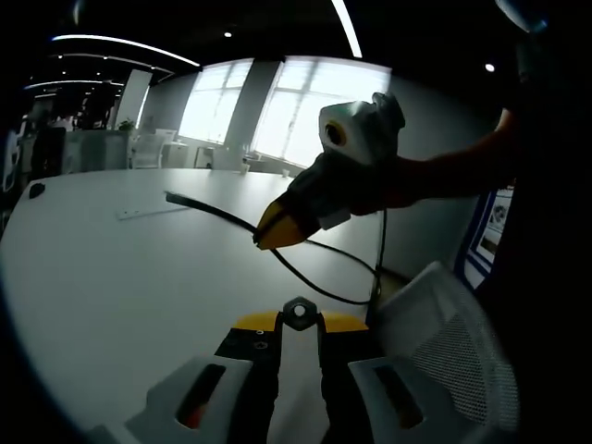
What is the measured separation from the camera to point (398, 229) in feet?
7.269

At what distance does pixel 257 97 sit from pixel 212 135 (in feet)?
4.327

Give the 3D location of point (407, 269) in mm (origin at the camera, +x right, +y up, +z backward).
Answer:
(1401, -599, -2214)

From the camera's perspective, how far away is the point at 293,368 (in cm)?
19.9

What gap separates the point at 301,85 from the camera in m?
2.611

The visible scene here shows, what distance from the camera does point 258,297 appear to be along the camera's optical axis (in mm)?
313

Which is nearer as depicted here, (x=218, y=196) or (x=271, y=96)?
(x=218, y=196)

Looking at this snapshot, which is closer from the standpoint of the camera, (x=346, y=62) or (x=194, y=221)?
(x=194, y=221)

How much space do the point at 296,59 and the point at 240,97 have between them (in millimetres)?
1316

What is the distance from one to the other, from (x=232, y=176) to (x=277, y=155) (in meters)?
1.852

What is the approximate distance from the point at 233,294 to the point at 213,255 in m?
0.120

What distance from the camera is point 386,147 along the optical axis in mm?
158

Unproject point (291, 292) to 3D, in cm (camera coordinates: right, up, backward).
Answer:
(-1.4, -13.1, -35.4)

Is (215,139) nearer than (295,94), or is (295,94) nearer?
(295,94)

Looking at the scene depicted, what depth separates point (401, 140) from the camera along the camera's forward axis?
6.644 feet

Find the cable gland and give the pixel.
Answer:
(298, 315)

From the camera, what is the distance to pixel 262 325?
0.293 feet

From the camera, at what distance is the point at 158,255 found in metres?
0.303
